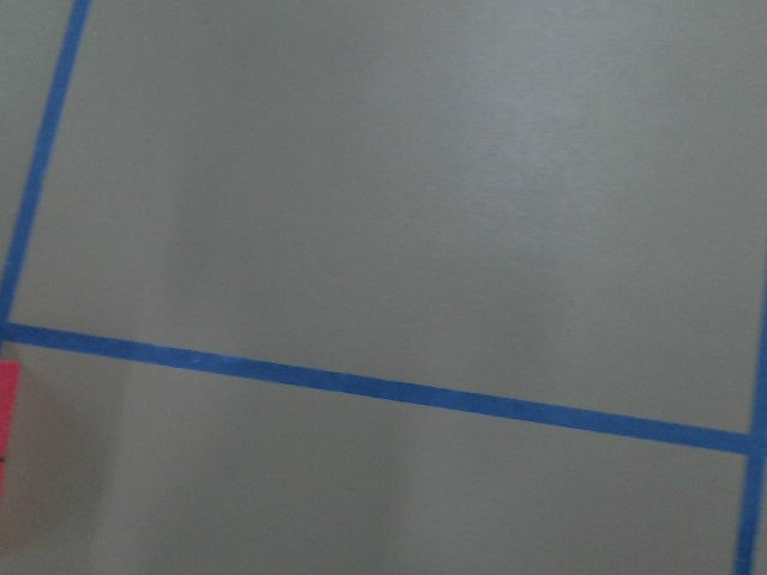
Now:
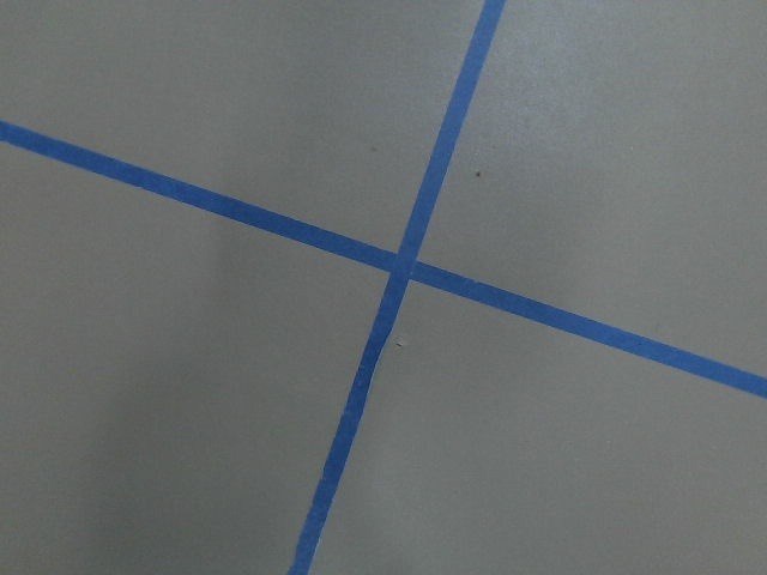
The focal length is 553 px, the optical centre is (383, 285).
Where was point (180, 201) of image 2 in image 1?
[483, 413]
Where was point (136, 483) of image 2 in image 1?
out of view
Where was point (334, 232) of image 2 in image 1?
[641, 417]
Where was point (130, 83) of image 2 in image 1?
[413, 305]
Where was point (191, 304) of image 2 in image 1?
[514, 517]
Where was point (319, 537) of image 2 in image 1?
out of view
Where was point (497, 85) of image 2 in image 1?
[763, 244]
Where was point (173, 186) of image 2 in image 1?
[473, 398]
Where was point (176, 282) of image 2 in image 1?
[495, 495]
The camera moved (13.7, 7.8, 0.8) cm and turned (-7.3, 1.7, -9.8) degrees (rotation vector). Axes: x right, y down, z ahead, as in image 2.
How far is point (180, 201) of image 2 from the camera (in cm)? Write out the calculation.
Same point in image 1: (483, 413)
Lens distortion: small
Corrected for the turn = (483, 413) rotated by (7.3, -1.7, 9.8) degrees = (447, 354)
Shift in x = 447 - 180 = 267 px
Pixels from centre = 447 - 383 = 64 px
Depth = (focal length * move right - pixels from centre * move ahead) / shift = (553 * 13.7 - 64 * 0.8) / 267 = (7576.1 - 51.2) / 267 = 7524.9 / 267 = 28.2 cm
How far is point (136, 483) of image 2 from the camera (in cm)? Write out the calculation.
Same point in image 1: out of view, so can't triangulate
Depth ~ 28.0 cm
